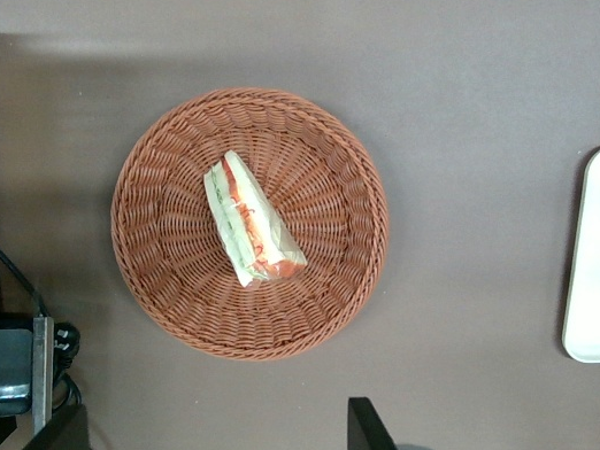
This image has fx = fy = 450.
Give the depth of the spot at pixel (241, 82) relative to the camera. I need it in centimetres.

49.2 centimetres

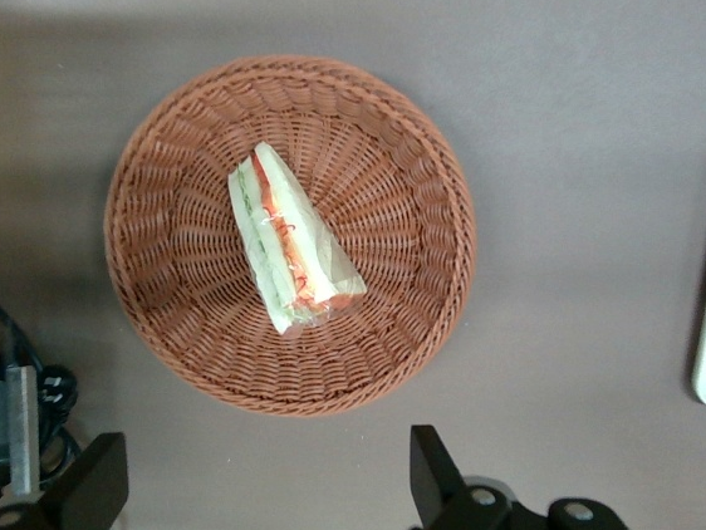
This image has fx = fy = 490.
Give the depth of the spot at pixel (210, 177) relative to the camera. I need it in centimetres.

40.6 centimetres

